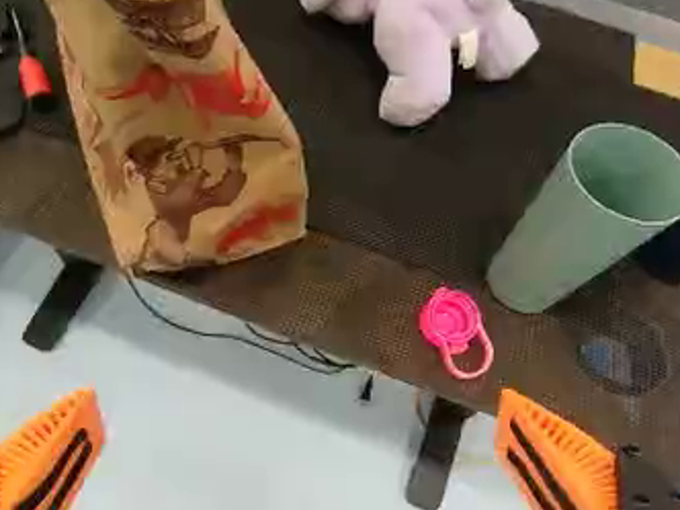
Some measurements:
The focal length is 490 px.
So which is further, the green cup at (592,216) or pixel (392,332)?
pixel (392,332)

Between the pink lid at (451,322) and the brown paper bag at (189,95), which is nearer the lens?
the brown paper bag

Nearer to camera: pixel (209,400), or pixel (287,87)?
pixel (287,87)

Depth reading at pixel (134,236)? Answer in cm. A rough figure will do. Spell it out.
forty-one centimetres

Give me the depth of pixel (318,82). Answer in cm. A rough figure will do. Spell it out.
sixty-three centimetres

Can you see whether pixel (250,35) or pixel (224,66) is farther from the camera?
pixel (250,35)

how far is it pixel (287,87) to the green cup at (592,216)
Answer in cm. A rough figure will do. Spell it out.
thirty-nine centimetres

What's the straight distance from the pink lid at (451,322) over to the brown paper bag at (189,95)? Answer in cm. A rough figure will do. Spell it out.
thirty centimetres

